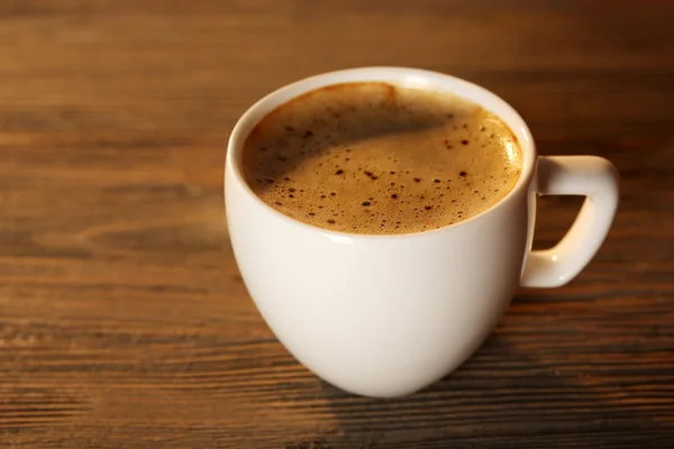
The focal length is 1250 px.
**Question:** How long is the coffee crema foam, measured along its longest visible side? [centimetres] Answer in a sentence.
**Answer:** It comes to about 8.0 centimetres.

**Question:** Let's figure out how wide the cup handle is. [centimetres] Tell me briefly.
**Answer:** Looks like 2.3 centimetres.

**Question:** What does the white ceramic cup measure across? [centimetres] Tell me briefly.
**Answer:** Maybe 8.3 centimetres.

**Question:** Depth estimate for the white ceramic cup, please. [centimetres] Tell me briefly.
**Answer:** About 31.5 centimetres from the camera.

**Question:** How much length does the cup rim have? [centimetres] Tell me briefly.
**Answer:** around 8.8 centimetres

